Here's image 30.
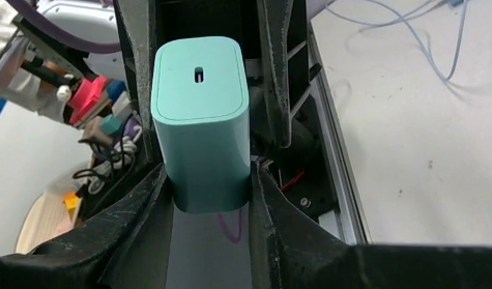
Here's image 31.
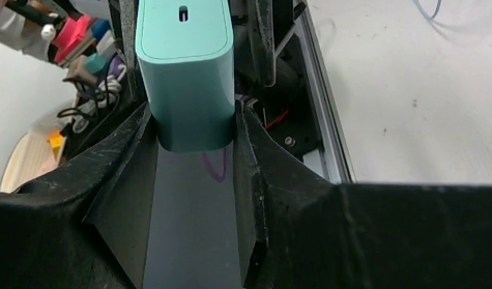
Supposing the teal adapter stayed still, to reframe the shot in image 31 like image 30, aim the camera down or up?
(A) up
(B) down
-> A
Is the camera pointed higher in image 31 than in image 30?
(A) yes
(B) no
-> B
